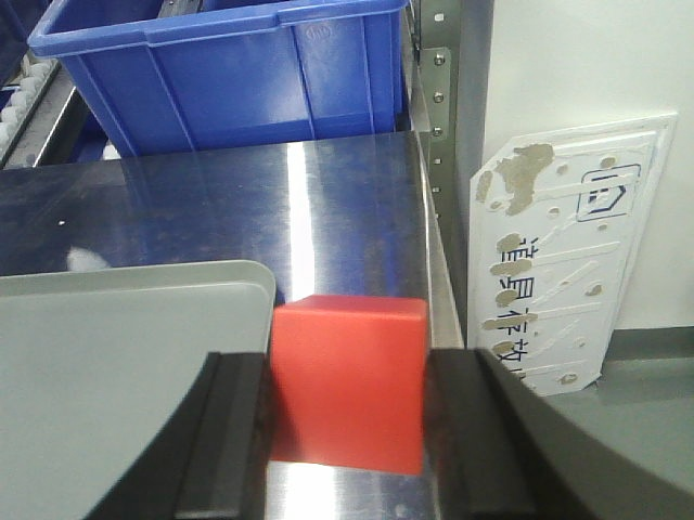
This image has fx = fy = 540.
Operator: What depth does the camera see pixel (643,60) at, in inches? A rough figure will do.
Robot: 30 in
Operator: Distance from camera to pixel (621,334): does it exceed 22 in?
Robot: Yes
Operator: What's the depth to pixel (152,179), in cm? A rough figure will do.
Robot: 56 cm
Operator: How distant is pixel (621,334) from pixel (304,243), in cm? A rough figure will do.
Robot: 100 cm
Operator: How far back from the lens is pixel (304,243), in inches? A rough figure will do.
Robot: 18 in
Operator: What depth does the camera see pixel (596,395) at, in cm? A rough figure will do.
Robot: 125 cm
